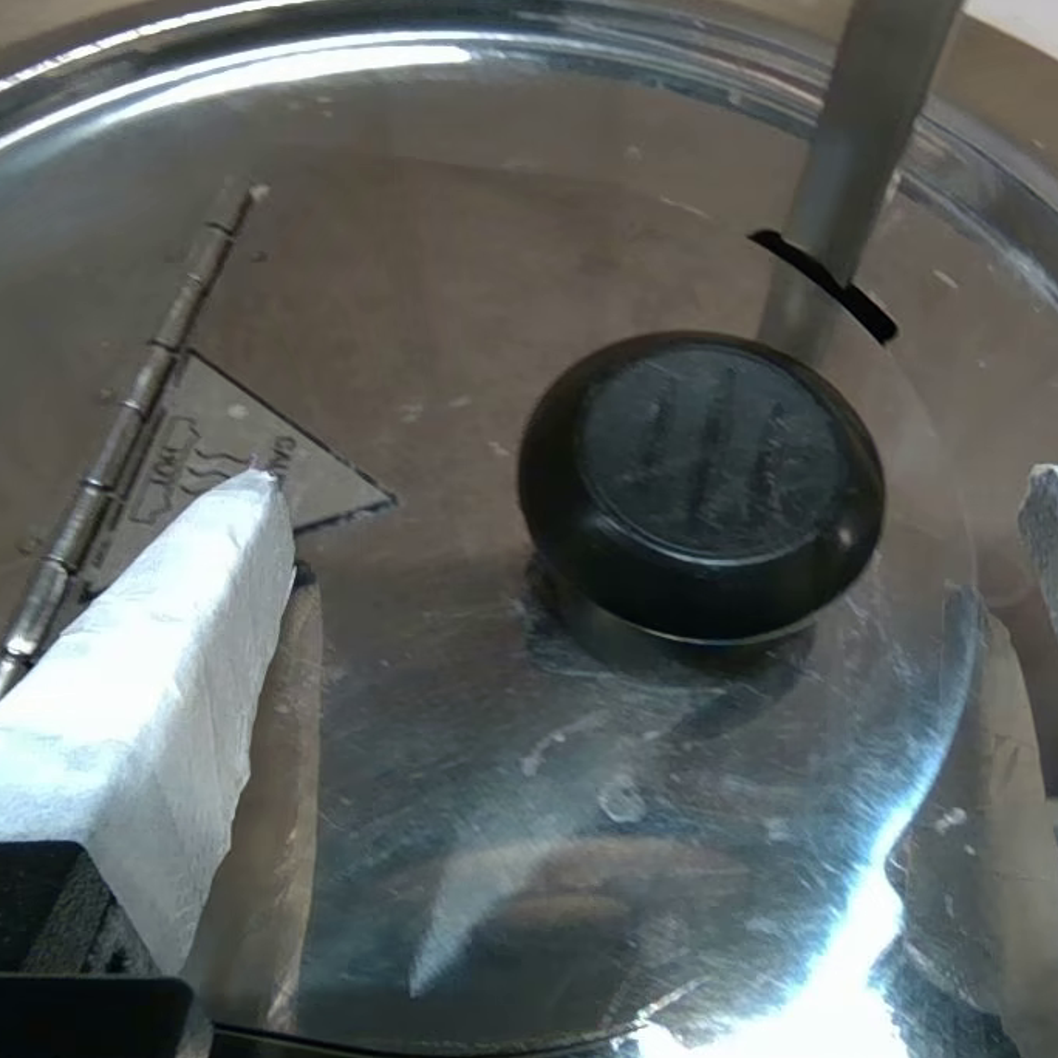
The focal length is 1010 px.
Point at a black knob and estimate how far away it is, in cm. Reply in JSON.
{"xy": [698, 472], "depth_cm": 11.7}
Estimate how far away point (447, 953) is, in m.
0.111
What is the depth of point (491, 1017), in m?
0.108
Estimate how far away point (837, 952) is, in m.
0.112
